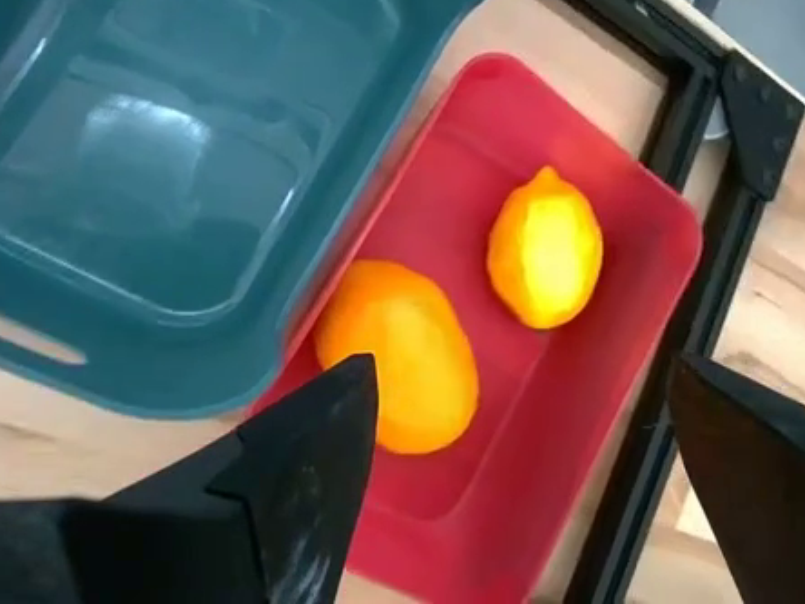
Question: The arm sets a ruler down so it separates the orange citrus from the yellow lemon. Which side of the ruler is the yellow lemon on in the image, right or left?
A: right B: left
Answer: A

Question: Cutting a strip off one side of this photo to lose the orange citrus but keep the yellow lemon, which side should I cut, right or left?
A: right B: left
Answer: B

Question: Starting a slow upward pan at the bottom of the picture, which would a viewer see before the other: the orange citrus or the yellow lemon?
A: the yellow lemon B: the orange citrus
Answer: B

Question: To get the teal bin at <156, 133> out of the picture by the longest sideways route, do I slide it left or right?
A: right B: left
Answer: A

